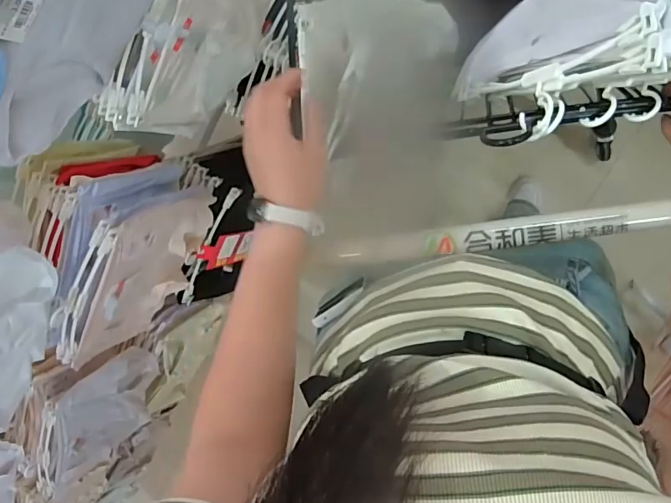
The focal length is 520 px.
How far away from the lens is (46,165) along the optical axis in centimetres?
63.3

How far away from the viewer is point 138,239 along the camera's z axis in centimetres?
68.8

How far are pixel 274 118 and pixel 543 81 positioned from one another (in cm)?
25.4

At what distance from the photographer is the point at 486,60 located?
550 mm

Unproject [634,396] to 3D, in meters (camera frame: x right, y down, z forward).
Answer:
(0.236, 0.119, 0.349)

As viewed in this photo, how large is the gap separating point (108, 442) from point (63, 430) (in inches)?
8.74

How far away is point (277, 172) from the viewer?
440 mm

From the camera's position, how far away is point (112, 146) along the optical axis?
2.549 ft

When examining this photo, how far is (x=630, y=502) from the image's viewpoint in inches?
7.50

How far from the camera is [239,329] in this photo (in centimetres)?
42.4

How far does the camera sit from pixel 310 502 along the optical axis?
204 mm

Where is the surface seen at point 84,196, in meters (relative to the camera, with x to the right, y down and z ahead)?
(-0.353, -0.075, 0.656)

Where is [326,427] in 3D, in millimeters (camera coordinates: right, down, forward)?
(-5, 85, 239)

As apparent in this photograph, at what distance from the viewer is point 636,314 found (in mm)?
1234
